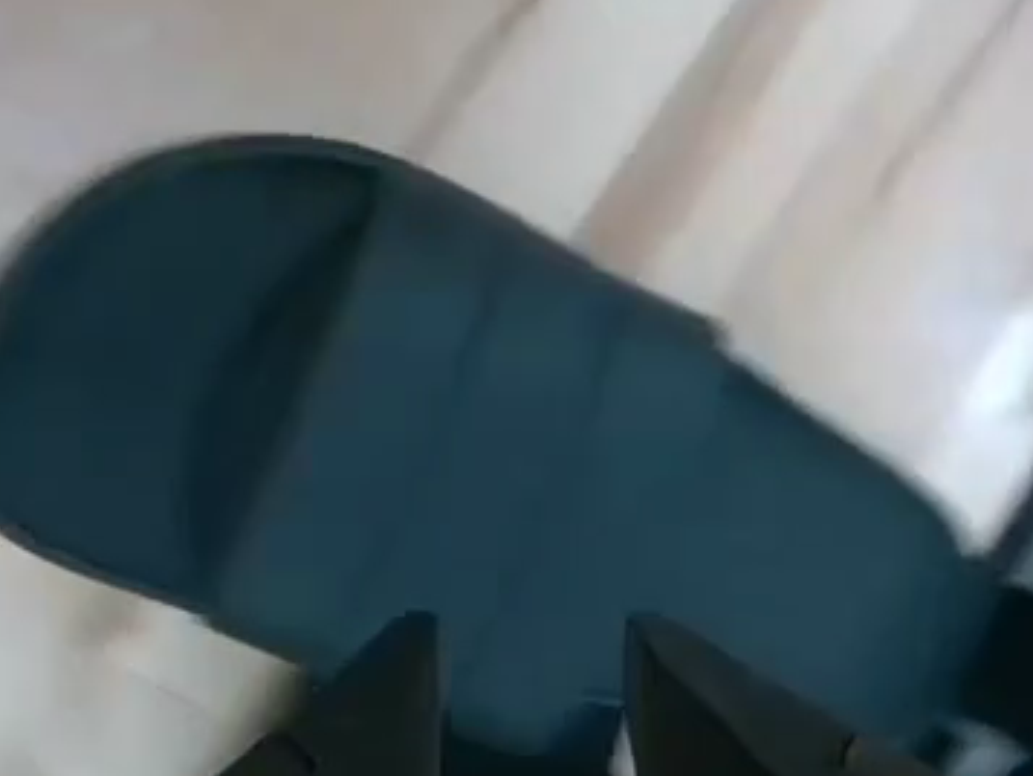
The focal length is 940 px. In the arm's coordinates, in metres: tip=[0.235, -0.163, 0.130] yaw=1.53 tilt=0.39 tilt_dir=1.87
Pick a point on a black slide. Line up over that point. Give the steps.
Black slide: at (325, 415)
Going straight down, the gripper lands at: (398, 543)
Gap right in the picture ≈ -0.012 m
Gap up in the picture ≈ 0.023 m
Picture right, in the arm's axes = (cos(yaw), sin(yaw)) = (cos(1.53), sin(1.53)) = (0.041, 0.999)
Picture up, in the arm's axes = (-sin(yaw), cos(yaw)) = (-0.999, 0.041)
Move = gap right × picture right + gap up × picture up = -0.012 × (0.041, 0.999) + 0.023 × (-0.999, 0.041) = (-0.023, -0.011) m
Goal = tip + move = (0.235, -0.163) + (-0.023, -0.011) = (0.212, -0.174) m
Distance to move = √((-0.023)² + (-0.011)²) = 0.025 m
Lined up before the move (within 0.02 m)? 0.025 ≥ 0.02, so no
